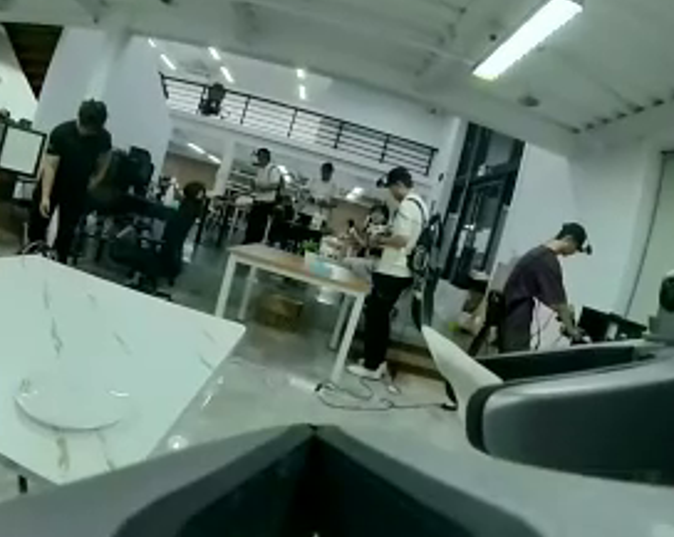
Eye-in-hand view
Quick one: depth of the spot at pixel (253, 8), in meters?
about 3.1 m

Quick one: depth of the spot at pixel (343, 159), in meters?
about 5.1 m

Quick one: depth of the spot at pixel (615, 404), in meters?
about 0.1 m

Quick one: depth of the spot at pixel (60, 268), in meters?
about 0.9 m

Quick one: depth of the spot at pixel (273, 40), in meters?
about 3.4 m

